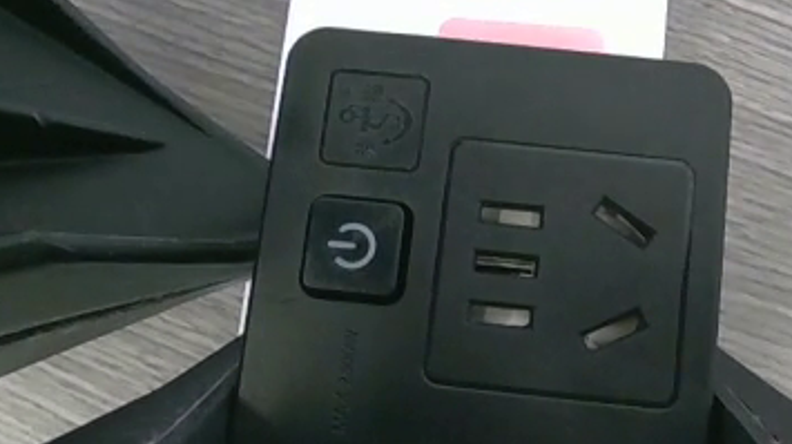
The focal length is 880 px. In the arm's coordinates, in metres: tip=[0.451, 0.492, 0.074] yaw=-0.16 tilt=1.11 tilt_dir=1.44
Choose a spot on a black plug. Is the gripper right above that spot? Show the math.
Black plug: at (485, 297)
Spot straight below the gripper: (480, 351)
Gap right in the image ≈ 0.004 m
Gap up in the image ≈ 0.001 m
Image right, in the arm's axes = (cos(yaw), sin(yaw)) = (cos(-0.16), sin(-0.16)) = (0.987, -0.159)
Image up, in the arm's axes = (-sin(yaw), cos(yaw)) = (0.159, 0.987)
Move = gap right · image right + gap up · image up = 0.004 · (0.987, -0.159) + 0.001 · (0.159, 0.987) = (0.004, 0.000) m
New position = tip + move = (0.451, 0.492) + (0.004, 0.000) = (0.455, 0.492) m
Length of the move = √(0.004² + 0.000²) = 0.004 m
Lined up (within 0.02 m)? 0.004 < 0.02, so yes
